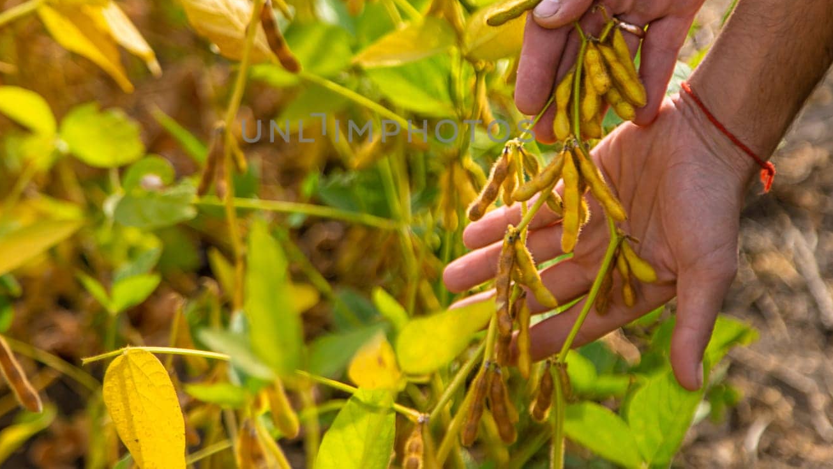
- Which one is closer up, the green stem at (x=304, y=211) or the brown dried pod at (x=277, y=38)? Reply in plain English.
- It looks like the brown dried pod is nearer.
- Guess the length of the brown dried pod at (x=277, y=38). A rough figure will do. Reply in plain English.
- I'd put the brown dried pod at (x=277, y=38) at 39 mm.
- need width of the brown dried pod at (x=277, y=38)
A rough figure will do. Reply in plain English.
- About 9 mm.
